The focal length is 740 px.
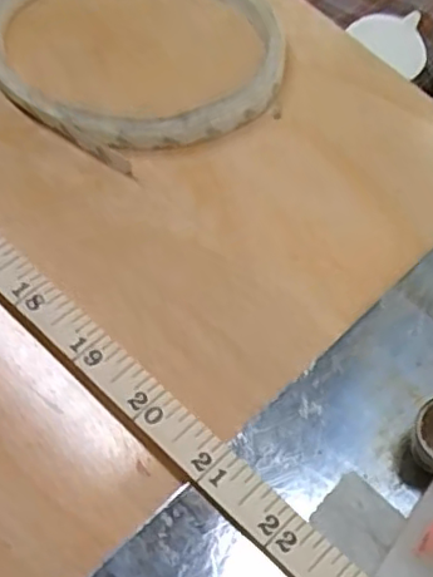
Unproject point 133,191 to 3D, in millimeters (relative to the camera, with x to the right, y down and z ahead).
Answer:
(-26, -31, 261)

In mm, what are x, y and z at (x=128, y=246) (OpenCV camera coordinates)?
(-27, -13, 251)

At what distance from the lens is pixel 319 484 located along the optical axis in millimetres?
202

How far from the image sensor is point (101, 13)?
1.005 feet

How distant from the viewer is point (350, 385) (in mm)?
216

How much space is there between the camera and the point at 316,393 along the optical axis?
215mm

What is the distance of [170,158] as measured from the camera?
10.50 inches

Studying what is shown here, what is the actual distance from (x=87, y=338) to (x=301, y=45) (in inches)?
5.81

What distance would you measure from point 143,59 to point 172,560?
0.661ft

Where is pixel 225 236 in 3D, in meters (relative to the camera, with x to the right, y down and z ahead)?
(0.004, -0.016, 0.248)

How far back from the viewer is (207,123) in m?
0.267

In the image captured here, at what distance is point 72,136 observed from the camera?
26.7 centimetres

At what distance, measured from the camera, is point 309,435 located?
0.684ft

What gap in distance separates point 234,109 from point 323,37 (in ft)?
0.188

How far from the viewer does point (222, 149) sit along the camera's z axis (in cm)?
27.0

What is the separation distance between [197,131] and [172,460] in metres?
0.121
